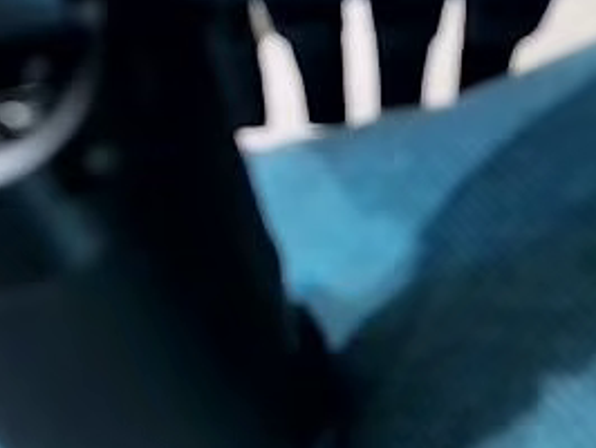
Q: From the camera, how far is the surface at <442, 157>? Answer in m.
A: The surface at <442, 157> sits about 0.098 metres away.
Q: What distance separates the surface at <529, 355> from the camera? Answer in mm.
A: About 84 millimetres.
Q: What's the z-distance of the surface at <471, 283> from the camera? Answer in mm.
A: Somewhere near 91 millimetres.
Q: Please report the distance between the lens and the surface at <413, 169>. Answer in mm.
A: I'd say 101 millimetres.
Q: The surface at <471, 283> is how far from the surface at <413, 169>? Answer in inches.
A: About 0.8 inches, straight-line.
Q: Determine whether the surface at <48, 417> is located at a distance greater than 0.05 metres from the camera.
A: yep
